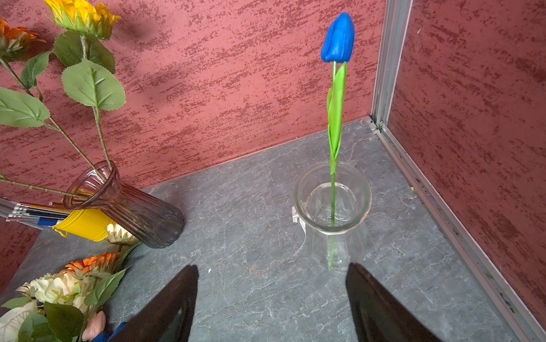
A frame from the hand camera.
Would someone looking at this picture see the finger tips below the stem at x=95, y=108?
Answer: Yes.
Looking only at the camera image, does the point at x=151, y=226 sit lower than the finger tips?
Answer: No.
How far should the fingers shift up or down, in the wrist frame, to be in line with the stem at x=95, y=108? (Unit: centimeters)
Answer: 2.8 centimeters up.
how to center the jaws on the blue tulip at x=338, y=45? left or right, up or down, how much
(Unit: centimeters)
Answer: 7.0 centimeters right, then 10.4 centimeters up.
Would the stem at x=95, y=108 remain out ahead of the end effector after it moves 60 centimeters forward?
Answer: No.
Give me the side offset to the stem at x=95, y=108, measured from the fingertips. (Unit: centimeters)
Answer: 28.5 centimeters left.
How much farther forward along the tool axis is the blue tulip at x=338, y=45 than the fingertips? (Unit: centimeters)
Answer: 16.9 centimeters.
